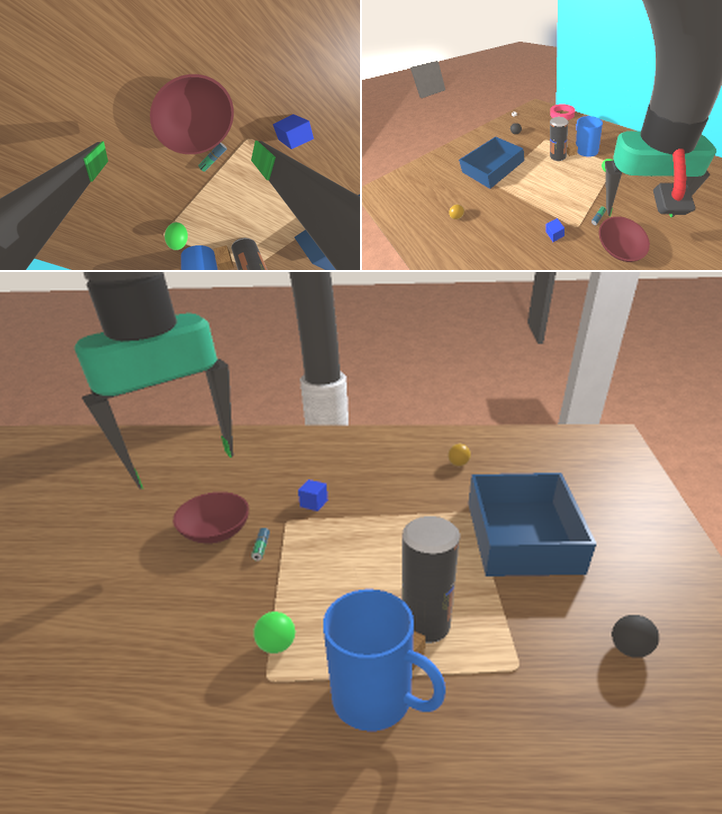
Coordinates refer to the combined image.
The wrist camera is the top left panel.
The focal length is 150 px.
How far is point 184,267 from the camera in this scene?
0.311 metres

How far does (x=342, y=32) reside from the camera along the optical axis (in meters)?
0.173

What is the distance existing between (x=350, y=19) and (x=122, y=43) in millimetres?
254

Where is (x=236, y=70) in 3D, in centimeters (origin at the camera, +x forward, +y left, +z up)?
(18.7, -7.0, 8.0)

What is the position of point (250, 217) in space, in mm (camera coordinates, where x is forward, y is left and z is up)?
(298, -137, -161)

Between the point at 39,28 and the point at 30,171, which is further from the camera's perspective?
the point at 30,171

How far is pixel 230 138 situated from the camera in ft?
0.745

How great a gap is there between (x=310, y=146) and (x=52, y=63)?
37.1 cm

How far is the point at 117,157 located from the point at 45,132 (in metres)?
0.104

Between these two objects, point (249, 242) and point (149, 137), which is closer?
point (149, 137)

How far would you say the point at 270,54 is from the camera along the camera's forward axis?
0.181 m

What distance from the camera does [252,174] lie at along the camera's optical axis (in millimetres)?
253

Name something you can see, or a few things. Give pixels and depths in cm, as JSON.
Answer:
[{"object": "ball", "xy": [175, 235], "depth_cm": 26.4}, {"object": "battery", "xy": [212, 157], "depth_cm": 22.4}, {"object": "bowl", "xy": [191, 114], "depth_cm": 20.6}, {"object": "block", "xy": [224, 258], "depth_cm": 31.5}, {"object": "cube", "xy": [293, 131], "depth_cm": 19.1}]

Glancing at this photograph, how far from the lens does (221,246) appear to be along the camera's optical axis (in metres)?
0.335

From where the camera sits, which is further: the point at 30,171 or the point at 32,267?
the point at 32,267

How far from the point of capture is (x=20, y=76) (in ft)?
0.608

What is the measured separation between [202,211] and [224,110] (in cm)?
20.0

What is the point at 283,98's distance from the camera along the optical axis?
0.668ft
